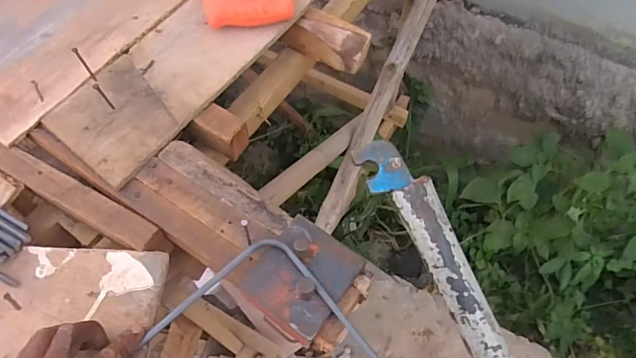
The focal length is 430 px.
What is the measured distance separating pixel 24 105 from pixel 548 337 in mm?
1842

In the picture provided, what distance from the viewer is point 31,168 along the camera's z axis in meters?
0.499

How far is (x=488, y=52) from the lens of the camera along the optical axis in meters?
1.397

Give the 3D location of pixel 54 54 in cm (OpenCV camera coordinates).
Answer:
(-35.4, -16.7, 57.2)

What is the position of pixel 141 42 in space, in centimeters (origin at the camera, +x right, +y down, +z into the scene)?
(-23.9, -18.4, 58.2)

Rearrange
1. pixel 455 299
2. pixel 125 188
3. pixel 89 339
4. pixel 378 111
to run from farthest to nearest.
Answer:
1. pixel 378 111
2. pixel 125 188
3. pixel 89 339
4. pixel 455 299

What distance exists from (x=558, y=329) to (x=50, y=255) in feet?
5.800

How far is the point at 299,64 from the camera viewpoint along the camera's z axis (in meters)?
0.660

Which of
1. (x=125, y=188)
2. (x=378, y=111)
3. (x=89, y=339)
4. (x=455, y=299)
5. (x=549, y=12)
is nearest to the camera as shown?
(x=455, y=299)

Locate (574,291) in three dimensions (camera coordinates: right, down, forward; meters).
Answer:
(1.002, 0.441, 1.742)

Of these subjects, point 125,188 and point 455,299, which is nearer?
point 455,299

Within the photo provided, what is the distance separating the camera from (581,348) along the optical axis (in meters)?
1.802

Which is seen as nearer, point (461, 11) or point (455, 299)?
point (455, 299)

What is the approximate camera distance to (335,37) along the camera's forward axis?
0.614 metres

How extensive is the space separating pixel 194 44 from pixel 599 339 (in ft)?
6.487

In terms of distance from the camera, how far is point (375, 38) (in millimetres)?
1628

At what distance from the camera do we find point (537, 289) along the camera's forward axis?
173.4cm

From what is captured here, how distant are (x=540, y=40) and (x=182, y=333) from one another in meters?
1.294

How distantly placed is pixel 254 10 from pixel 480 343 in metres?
0.464

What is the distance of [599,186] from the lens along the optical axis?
124.7 cm

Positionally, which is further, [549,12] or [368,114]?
[549,12]

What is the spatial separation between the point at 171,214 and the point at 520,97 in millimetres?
1317

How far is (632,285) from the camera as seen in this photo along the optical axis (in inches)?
67.87
